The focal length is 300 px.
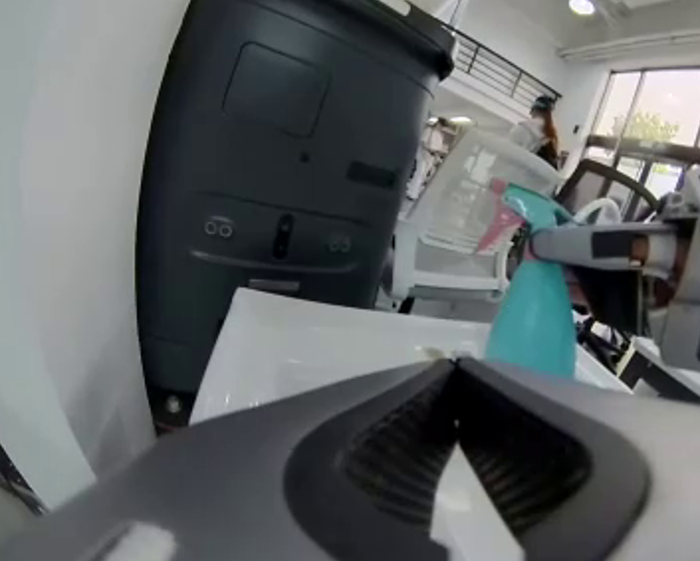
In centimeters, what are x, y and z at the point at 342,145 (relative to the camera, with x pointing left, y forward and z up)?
(2.4, 52.7, 24.6)

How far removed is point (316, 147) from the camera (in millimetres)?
514

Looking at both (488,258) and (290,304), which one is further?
(488,258)

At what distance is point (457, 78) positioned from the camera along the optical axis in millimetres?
4567

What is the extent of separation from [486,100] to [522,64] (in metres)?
1.20

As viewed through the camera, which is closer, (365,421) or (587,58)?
(365,421)

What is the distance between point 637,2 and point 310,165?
6.42 meters

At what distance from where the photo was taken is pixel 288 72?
0.43 metres

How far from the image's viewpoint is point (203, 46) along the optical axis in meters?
0.39

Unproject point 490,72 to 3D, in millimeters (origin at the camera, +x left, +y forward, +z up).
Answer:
(-2568, 4476, 4109)

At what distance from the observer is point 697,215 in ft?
0.33

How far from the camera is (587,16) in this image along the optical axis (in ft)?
10.16

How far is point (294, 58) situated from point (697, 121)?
5939 millimetres

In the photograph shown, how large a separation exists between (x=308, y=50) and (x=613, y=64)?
6.95m

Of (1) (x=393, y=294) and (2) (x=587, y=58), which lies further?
(2) (x=587, y=58)

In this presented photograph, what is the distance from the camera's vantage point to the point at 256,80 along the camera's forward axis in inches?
16.86

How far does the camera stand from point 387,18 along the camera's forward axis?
39.1 cm
